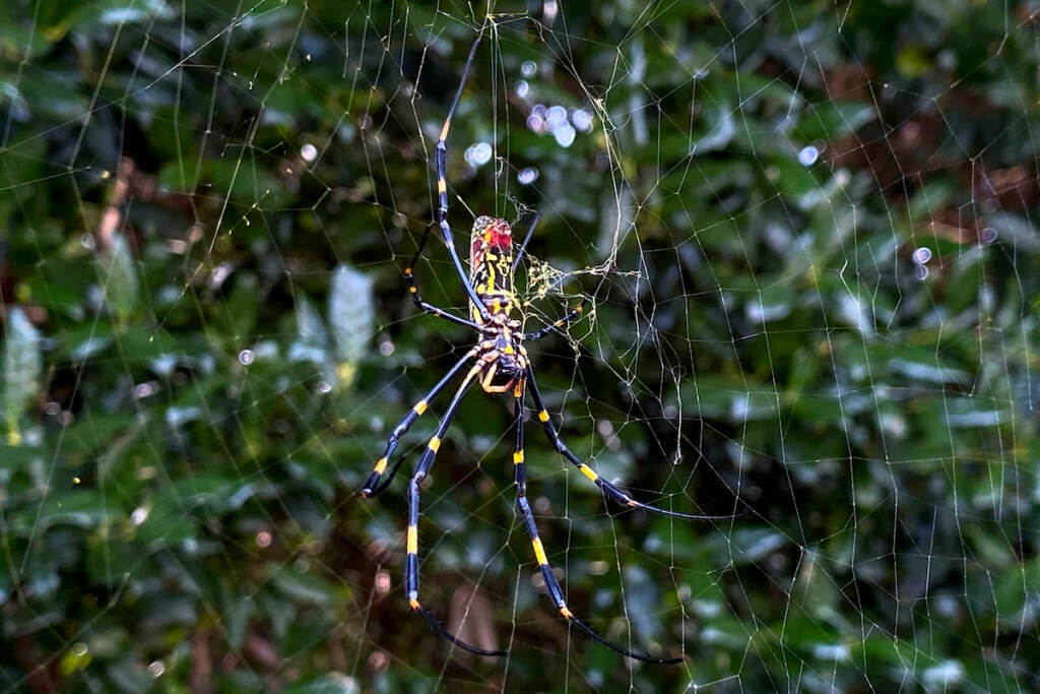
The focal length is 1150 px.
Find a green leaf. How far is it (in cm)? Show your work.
Pixel: (350, 319)
Opposite edges: (348, 387), (350, 266)
Size in the image = sqrt((350 - 348)^2 + (387 - 266)^2) = 121 px
Physical size ≈ 3.2 cm
Distance from the camera = focal length * physical size / size in the image = 1150 * 3.2 / 121 = 30.4 cm
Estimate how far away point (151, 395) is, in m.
0.302
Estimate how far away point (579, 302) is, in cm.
29.4
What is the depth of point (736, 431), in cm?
30.6
